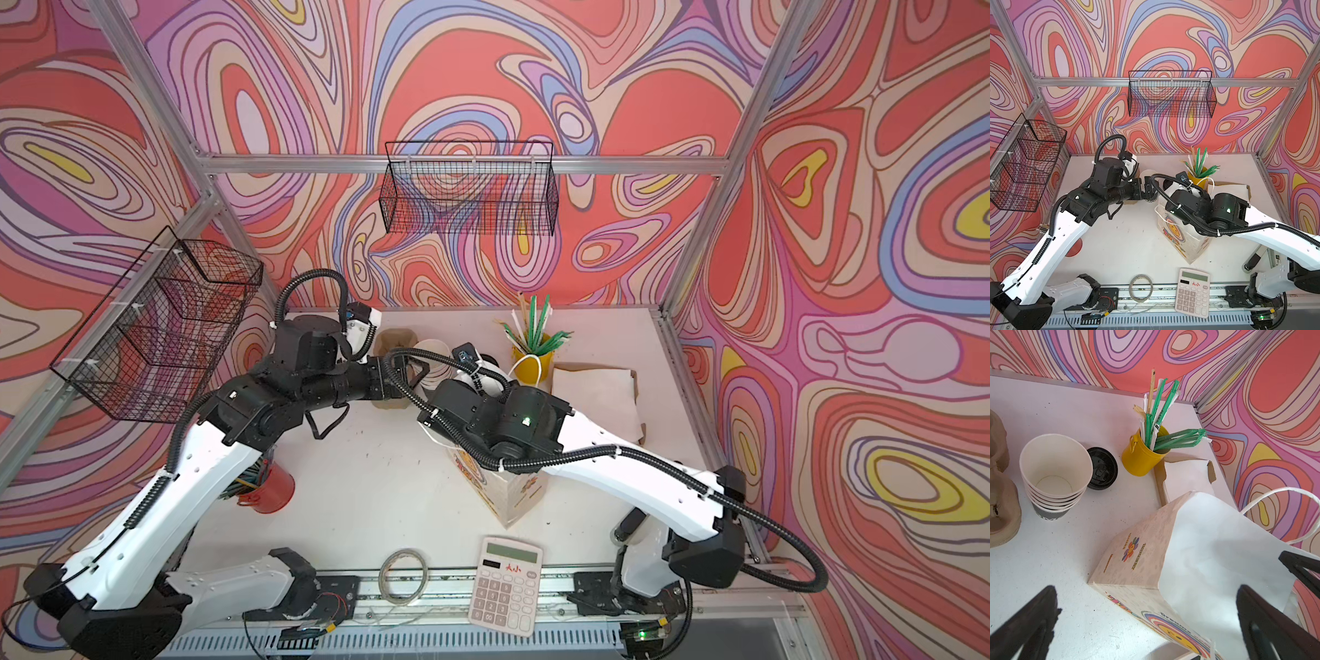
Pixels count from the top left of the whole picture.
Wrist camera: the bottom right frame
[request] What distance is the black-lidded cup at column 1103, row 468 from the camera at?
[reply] It's roughly 17.8 inches from the lens.
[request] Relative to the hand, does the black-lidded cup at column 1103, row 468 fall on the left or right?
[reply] I'd say left.
